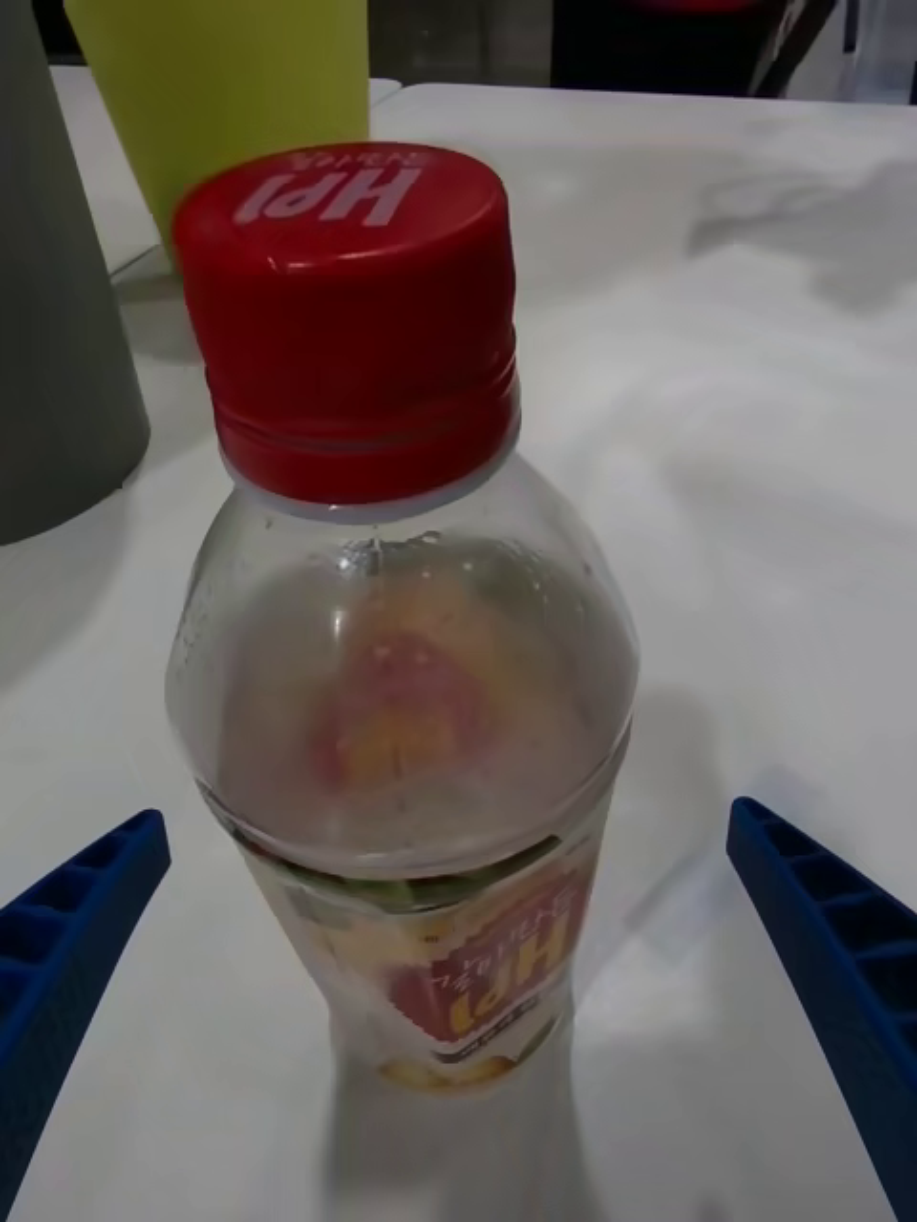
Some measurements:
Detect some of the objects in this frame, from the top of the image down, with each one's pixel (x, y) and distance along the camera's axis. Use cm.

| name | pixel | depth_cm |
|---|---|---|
| yellow-green cup | [191, 90] | 43.7 |
| gray cup | [73, 421] | 34.7 |
| plastic bottle with red cap | [402, 669] | 8.4 |

